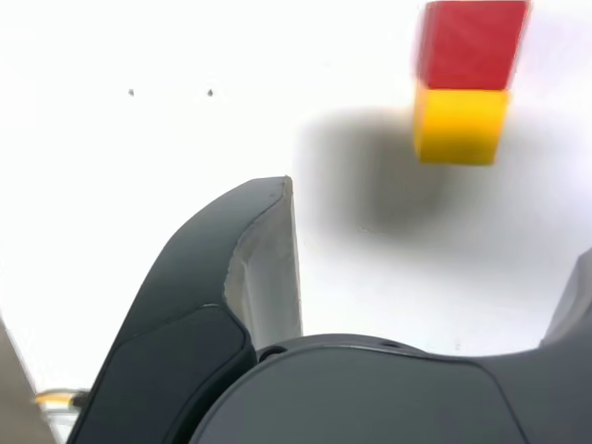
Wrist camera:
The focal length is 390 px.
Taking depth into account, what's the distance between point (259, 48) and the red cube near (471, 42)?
~12.2cm.

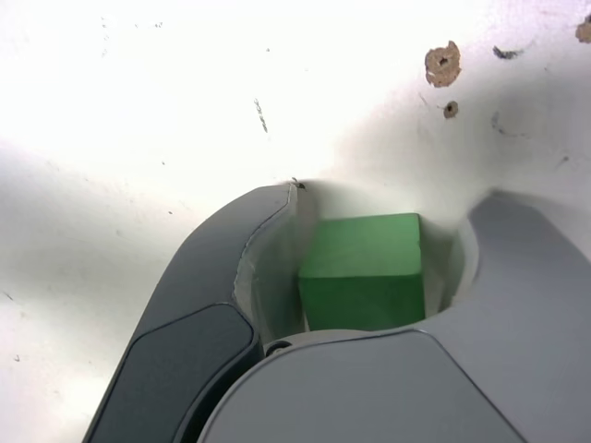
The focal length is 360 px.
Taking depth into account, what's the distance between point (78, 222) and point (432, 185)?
~17.6cm.

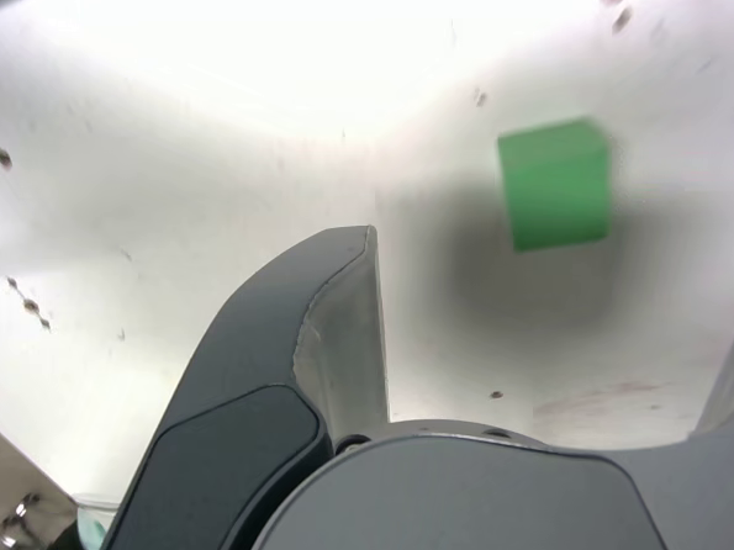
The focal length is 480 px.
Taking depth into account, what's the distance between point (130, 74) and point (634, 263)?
~27.0cm.

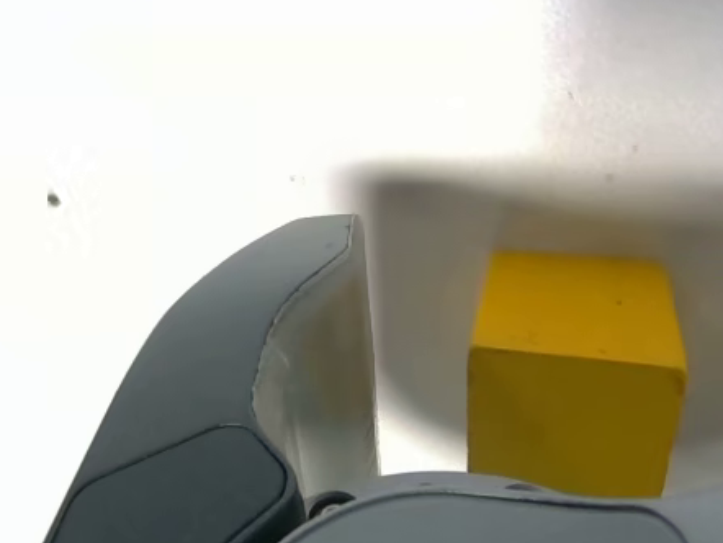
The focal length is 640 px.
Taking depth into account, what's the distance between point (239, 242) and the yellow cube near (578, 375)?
~9.9cm.

